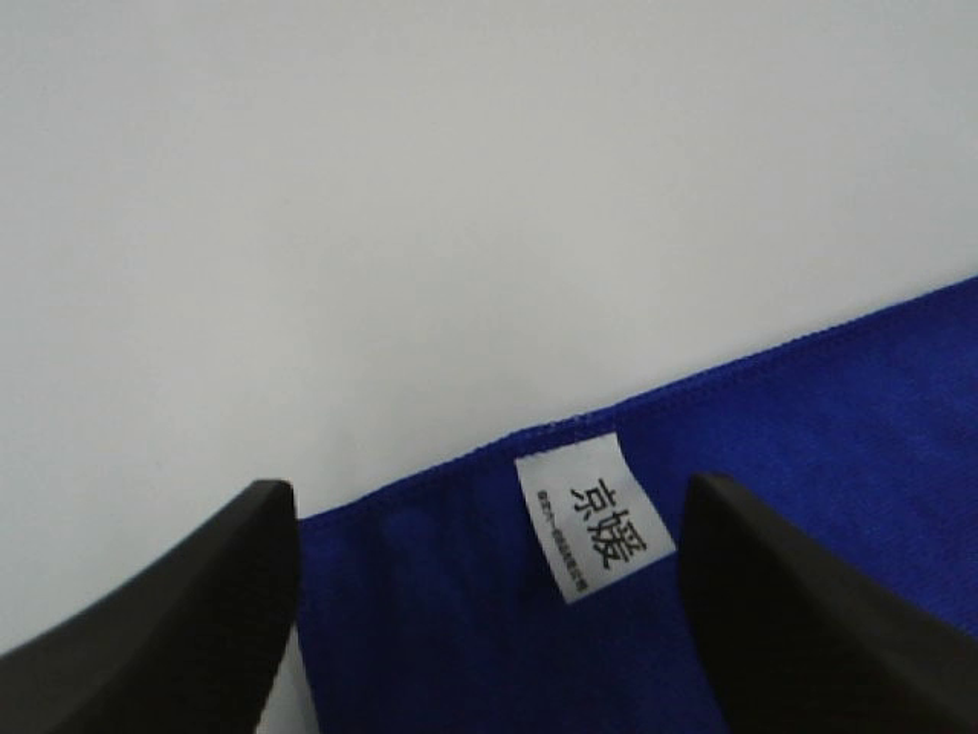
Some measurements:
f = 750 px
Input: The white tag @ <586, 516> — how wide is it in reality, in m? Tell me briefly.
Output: The estimated width of the white tag @ <586, 516> is 0.027 m.
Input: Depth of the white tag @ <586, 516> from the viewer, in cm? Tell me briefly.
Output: The distance between the lens and the white tag @ <586, 516> is 17.5 cm.
